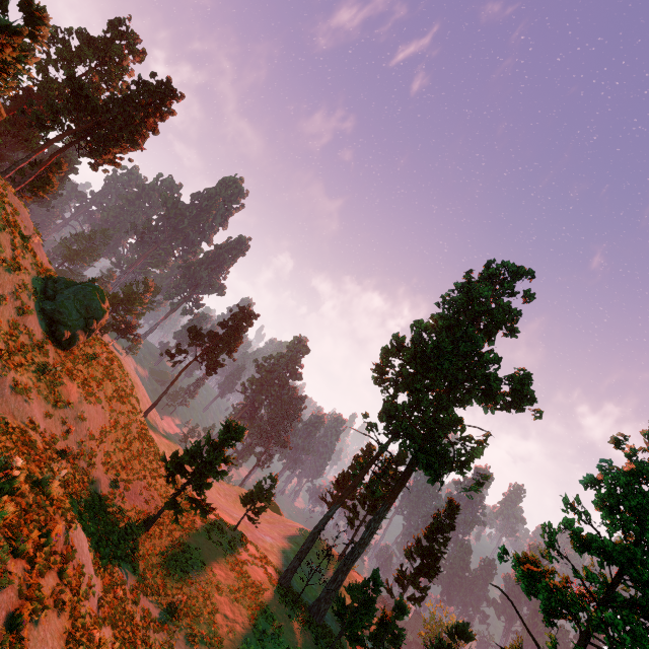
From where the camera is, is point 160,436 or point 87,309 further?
point 160,436

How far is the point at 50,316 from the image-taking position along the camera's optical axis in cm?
1847

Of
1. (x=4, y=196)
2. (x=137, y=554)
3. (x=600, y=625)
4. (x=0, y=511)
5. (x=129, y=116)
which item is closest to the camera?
(x=0, y=511)

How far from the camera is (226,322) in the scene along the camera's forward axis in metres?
55.8

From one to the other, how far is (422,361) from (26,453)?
28225 millimetres

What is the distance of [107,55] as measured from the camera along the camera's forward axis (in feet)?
155

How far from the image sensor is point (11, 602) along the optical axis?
644 centimetres

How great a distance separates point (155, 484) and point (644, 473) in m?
30.4

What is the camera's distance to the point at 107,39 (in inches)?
1876

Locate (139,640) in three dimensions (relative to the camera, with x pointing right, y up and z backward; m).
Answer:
(-8.10, -13.82, -14.20)

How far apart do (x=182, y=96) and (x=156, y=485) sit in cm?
4522

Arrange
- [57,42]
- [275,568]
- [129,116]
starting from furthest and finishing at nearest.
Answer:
[57,42] → [129,116] → [275,568]

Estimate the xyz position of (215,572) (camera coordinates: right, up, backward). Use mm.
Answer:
(-7501, -17060, -22328)

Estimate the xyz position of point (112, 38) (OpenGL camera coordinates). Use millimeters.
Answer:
(-31364, 42292, -47906)

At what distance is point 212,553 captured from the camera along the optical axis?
78.7 ft

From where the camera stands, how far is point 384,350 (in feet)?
109

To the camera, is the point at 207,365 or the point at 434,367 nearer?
the point at 434,367

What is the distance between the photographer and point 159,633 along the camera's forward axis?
15.8 m

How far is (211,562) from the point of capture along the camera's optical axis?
75.5 ft

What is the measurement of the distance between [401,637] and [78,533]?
81.2 feet

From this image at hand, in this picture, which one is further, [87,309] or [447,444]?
[447,444]

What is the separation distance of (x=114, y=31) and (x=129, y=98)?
24290mm

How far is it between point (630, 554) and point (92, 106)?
183ft
